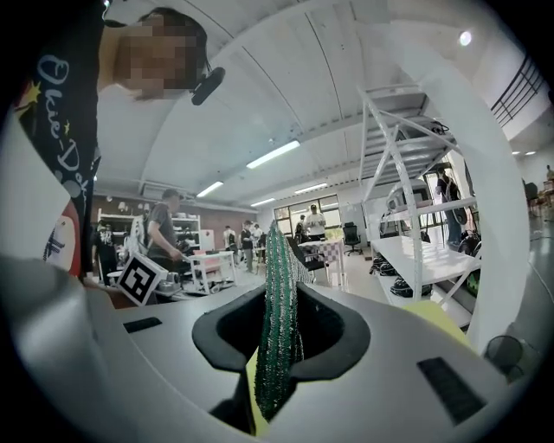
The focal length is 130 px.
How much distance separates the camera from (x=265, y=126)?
209.7 cm

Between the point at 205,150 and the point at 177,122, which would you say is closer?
the point at 177,122

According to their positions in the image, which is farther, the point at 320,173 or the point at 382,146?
the point at 320,173

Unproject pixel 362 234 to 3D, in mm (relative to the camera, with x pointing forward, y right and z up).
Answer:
(4891, 3230, -575)

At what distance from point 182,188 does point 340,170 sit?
5.310 metres

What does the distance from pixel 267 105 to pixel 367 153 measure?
1.660 m

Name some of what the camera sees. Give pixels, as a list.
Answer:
- scrubber (280, 329)

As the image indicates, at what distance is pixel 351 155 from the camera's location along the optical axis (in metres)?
3.346

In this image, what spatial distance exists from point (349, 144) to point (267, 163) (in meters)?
2.207

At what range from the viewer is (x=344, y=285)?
2.079 m

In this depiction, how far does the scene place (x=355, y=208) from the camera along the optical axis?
506.2 centimetres

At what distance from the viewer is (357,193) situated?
16.545 ft

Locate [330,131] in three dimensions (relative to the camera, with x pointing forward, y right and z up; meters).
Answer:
(2.108, 0.880, 1.699)

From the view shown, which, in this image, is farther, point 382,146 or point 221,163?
point 221,163

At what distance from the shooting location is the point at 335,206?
16.909ft

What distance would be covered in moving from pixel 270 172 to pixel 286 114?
2144 millimetres

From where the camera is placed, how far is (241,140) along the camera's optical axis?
7.736 feet

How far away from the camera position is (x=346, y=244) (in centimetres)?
449.9
